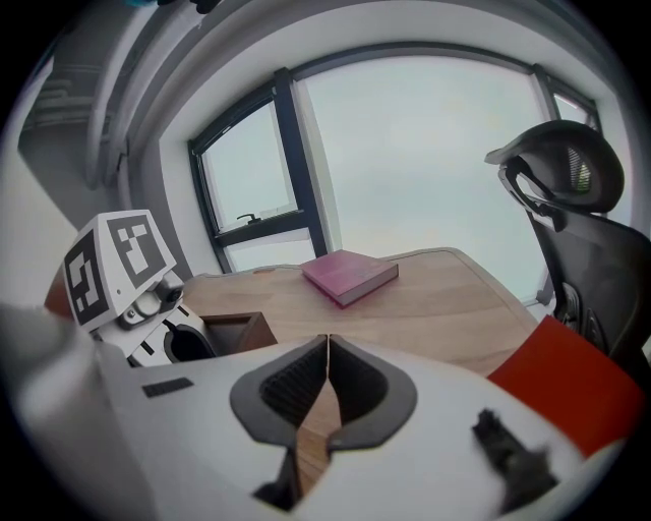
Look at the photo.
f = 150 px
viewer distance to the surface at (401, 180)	69.5 centimetres
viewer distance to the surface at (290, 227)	89.3 centimetres
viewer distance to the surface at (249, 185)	91.9 centimetres
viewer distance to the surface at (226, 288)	50.8 centimetres
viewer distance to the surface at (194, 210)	94.4 centimetres
